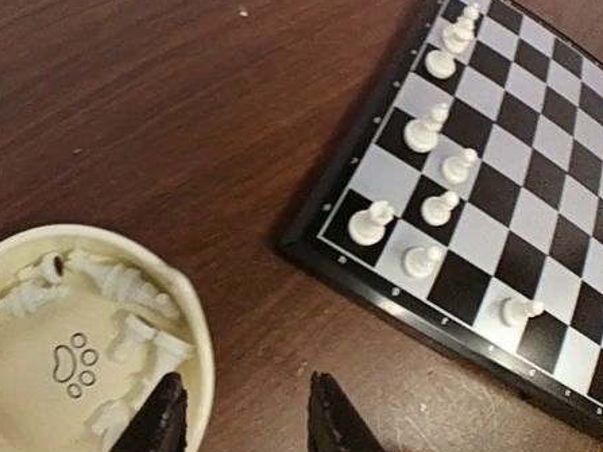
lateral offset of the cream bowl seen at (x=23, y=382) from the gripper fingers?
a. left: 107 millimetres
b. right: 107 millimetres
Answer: a
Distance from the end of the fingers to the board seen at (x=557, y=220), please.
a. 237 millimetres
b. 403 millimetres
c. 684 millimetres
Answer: a
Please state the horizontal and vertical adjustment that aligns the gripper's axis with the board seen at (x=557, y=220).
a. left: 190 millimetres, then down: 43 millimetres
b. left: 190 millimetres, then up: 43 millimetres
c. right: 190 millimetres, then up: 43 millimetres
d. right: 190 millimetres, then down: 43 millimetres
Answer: d
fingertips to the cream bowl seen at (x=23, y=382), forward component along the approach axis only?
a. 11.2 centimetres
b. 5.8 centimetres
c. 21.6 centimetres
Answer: b
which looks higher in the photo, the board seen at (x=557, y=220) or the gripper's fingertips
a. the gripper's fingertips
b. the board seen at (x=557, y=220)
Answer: b
